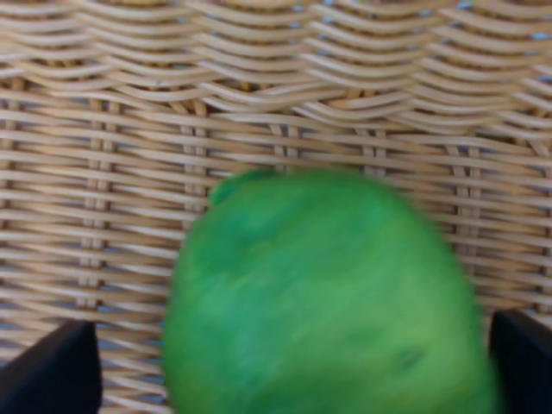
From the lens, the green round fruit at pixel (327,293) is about 0.094 meters away.
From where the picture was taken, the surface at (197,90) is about 0.132 meters away.
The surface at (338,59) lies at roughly 0.120 meters from the camera.
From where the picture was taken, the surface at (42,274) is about 0.139 meters away.
